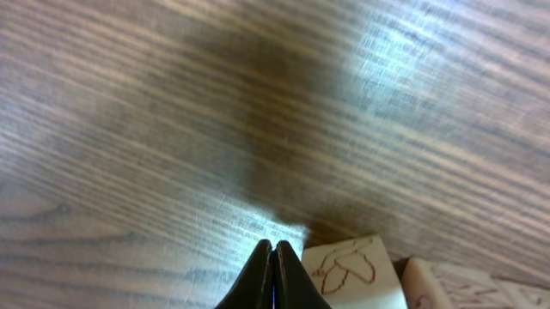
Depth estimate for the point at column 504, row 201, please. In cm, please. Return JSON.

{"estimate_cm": 9.7}

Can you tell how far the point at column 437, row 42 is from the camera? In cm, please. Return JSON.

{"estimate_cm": 8.6}

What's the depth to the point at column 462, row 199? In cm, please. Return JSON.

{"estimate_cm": 9.8}

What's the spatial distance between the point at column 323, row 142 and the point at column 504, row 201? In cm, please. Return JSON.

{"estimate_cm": 6.7}

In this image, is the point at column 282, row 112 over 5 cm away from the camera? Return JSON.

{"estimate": true}

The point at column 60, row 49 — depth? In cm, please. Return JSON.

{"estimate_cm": 10.2}

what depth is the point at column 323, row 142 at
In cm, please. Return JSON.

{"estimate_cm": 9.9}

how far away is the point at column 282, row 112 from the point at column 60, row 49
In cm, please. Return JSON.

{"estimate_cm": 8.5}

